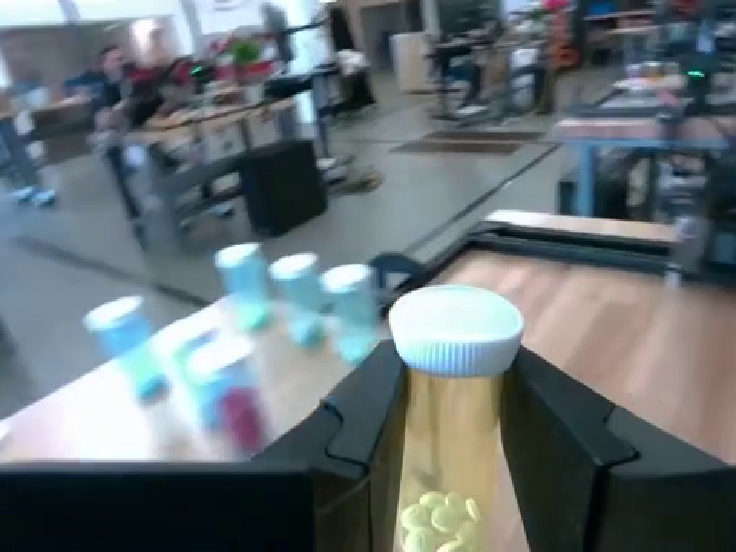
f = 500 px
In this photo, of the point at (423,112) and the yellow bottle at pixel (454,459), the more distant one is the point at (423,112).
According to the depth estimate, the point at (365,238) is 3.3 m from the camera.
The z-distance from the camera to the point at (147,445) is 0.3 m.
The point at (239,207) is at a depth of 4.2 m.
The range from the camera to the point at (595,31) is 5.3 m.
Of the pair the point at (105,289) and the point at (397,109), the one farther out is the point at (397,109).
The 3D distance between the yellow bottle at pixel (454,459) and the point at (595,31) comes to 6.3 m.
